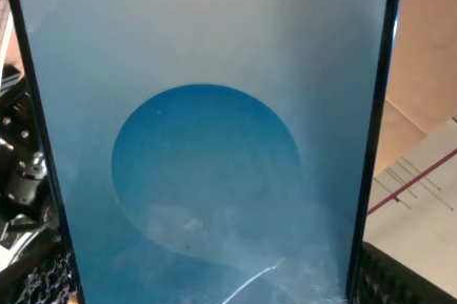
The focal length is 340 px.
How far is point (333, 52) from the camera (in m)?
0.071
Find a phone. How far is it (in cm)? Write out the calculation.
Position in the image: (205, 51)
Endpoints: (42, 136), (377, 136)
Size in pixels = 377 - 42 = 335 px
True size ≈ 7.7 cm
Distance from the camera = focal length · true size / size in pixels = 340 · 7.7 / 335 = 7.8 cm
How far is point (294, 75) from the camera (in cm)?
7.3
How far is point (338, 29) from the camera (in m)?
0.070
